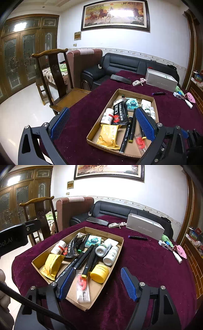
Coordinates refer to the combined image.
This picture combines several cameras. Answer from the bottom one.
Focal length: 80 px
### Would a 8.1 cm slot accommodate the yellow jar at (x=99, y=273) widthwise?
yes

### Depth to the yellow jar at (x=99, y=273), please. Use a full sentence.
The yellow jar at (x=99, y=273) has a depth from the camera of 0.172 m.

